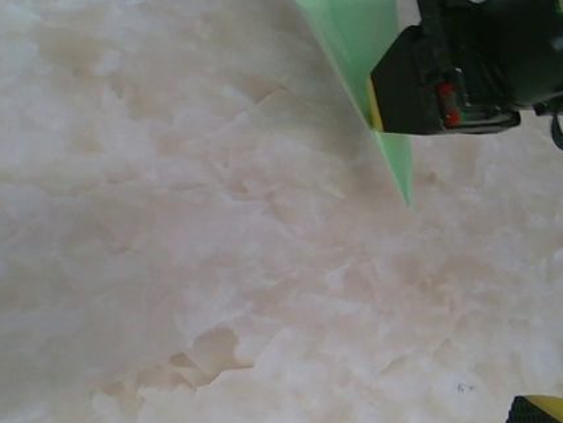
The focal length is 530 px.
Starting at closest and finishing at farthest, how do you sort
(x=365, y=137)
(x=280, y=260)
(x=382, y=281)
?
1. (x=280, y=260)
2. (x=382, y=281)
3. (x=365, y=137)

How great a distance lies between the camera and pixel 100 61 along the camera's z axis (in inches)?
13.49

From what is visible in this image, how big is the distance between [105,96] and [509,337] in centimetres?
31.0

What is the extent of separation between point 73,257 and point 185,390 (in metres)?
0.093

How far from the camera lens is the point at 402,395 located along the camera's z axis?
0.309m

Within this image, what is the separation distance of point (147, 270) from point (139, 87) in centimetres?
13.0

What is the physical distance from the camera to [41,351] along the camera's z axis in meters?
0.248

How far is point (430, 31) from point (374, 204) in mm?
144

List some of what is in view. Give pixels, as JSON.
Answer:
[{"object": "paper plane", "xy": [340, 12]}]

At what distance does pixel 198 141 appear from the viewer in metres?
0.341

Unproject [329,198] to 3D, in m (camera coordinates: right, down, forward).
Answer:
(0.032, -0.008, 0.358)

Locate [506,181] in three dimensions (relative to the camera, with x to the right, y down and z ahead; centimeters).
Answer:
(17.8, -2.4, 43.0)

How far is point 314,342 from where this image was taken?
305mm

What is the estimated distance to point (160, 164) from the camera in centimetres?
32.3

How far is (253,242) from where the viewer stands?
32.1 cm

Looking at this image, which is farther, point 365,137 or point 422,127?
point 365,137

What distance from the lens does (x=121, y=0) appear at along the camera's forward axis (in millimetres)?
374

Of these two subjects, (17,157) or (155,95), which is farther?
(155,95)
